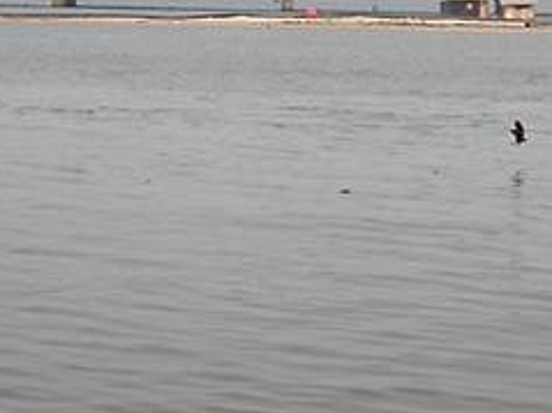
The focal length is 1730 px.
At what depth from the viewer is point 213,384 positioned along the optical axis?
20.0 metres

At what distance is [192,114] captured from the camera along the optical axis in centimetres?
6494

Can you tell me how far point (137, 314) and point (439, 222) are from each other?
11286mm

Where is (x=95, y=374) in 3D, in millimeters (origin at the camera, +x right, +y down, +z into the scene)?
(-2109, 1982, 20447)

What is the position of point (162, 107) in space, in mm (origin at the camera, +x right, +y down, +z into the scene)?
(-4424, -3888, 69121)

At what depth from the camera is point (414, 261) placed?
28816 mm

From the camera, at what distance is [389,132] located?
57610mm

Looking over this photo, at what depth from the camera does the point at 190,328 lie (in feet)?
75.7

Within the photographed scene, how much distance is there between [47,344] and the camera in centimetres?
2207

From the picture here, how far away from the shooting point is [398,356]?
2142 cm

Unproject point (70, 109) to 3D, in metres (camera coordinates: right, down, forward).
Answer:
(-7.78, -3.66, 67.08)

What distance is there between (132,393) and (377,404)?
9.14 ft

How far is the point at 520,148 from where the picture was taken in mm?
51774

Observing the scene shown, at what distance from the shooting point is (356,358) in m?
21.3
